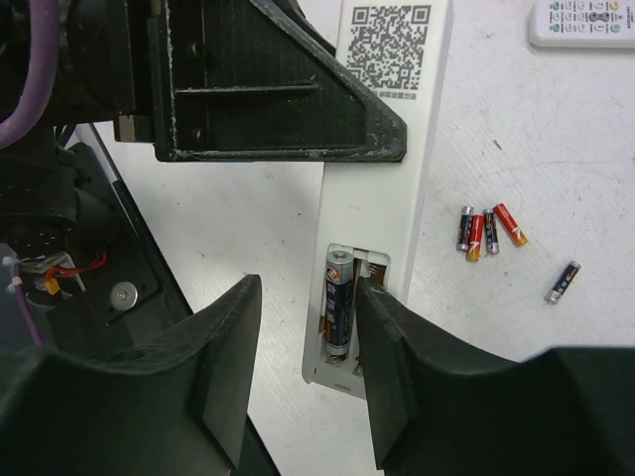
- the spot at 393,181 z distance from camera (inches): 5.2
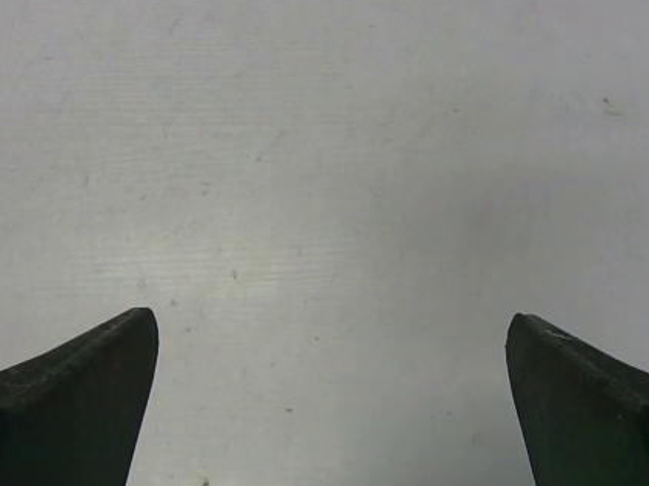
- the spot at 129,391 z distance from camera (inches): 5.1
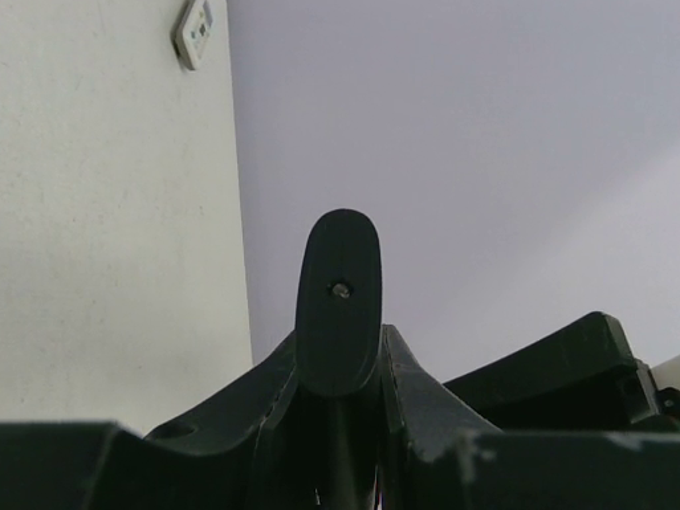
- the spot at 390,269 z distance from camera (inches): 33.9
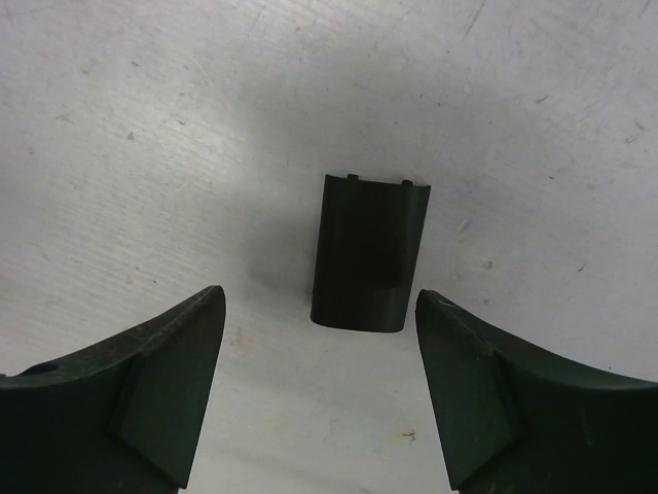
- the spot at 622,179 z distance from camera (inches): 5.8
